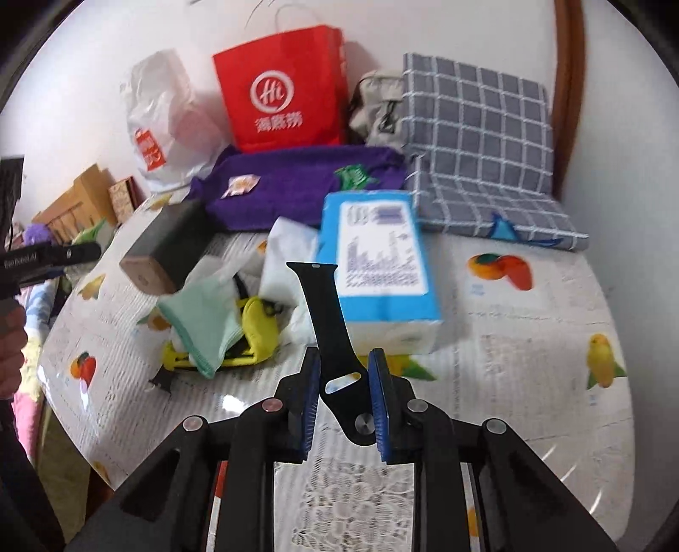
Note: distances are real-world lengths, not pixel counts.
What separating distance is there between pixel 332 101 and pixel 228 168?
0.237 meters

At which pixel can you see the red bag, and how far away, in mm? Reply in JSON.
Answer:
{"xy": [284, 87], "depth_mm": 354}

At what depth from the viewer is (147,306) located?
10.46 inches

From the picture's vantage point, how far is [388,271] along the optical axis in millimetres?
188

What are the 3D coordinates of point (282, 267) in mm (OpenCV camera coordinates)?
(-53, -18, 218)

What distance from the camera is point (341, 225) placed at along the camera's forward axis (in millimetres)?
226

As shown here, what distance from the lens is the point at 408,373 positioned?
0.195 m

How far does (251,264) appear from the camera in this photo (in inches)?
9.24

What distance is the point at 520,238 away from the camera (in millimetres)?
270

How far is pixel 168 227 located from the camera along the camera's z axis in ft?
0.849

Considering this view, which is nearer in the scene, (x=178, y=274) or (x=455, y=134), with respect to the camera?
(x=178, y=274)

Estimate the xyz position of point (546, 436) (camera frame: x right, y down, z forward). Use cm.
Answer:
(16.4, 12.0, 13.8)

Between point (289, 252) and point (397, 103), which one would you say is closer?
point (289, 252)

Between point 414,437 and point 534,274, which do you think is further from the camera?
point 534,274

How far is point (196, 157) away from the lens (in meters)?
0.426

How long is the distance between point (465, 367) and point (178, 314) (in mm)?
232

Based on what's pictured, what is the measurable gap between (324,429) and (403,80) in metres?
0.453

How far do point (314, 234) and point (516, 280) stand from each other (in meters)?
0.222
